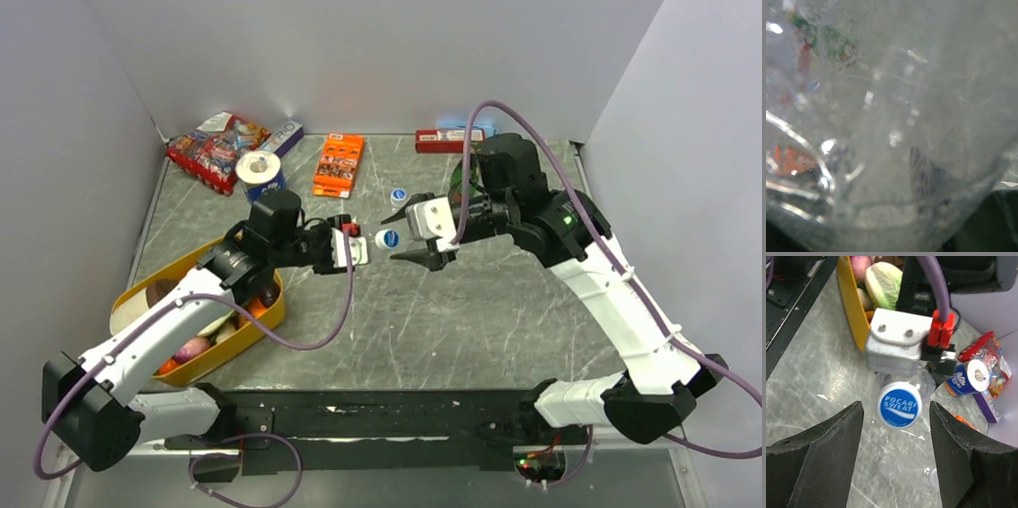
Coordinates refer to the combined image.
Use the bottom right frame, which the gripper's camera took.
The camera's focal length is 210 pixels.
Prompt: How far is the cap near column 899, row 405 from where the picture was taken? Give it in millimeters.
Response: ~133 millimeters

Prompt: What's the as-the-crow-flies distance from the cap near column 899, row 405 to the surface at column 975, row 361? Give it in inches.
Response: ~22.5 inches

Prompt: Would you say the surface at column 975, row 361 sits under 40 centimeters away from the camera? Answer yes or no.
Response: no

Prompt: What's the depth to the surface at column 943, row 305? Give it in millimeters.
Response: ~125 millimeters

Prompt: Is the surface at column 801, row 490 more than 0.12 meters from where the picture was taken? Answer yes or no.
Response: no

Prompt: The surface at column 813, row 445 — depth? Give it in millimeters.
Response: ~74 millimeters

